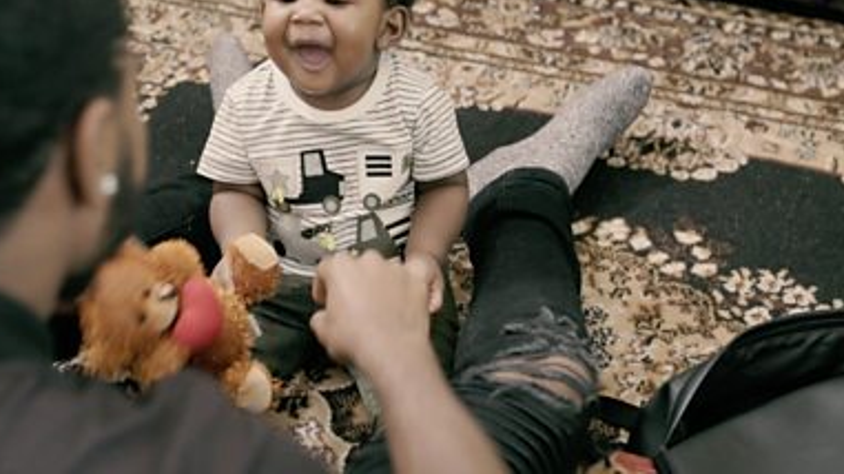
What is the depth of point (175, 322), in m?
1.228
